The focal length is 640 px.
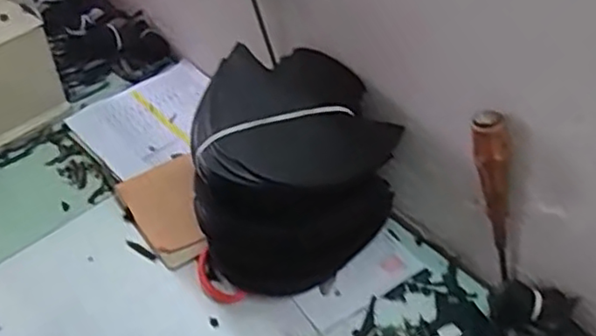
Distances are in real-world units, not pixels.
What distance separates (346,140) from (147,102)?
387 mm

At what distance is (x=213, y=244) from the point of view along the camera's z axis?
67.5cm

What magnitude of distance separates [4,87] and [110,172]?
0.571 ft

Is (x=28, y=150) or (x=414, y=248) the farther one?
(x=28, y=150)

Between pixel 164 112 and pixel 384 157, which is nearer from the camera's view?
pixel 384 157

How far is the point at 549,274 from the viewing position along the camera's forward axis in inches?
25.37

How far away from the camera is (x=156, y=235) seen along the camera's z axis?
0.746m

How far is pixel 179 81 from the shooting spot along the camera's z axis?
0.959 metres

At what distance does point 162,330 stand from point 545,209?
0.405 metres

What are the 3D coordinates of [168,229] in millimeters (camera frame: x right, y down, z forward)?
(-152, 72, 747)

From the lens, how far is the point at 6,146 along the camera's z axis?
0.851 metres

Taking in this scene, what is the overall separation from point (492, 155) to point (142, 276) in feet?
1.315

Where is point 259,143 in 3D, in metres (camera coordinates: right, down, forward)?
(-0.038, -0.023, 0.617)

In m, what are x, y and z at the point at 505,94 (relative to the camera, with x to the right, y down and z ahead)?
(0.270, -0.096, 0.830)

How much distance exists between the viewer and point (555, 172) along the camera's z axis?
0.571 meters

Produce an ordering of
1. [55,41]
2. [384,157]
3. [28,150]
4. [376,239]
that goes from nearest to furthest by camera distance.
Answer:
[384,157], [376,239], [28,150], [55,41]

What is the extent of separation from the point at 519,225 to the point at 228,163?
295 mm

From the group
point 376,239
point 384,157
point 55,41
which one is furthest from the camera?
point 55,41

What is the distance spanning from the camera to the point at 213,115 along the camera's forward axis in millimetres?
628

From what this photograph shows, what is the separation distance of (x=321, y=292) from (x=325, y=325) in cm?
4.1

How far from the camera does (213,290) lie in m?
0.707

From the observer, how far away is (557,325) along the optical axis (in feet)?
2.084

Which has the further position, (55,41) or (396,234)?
(55,41)
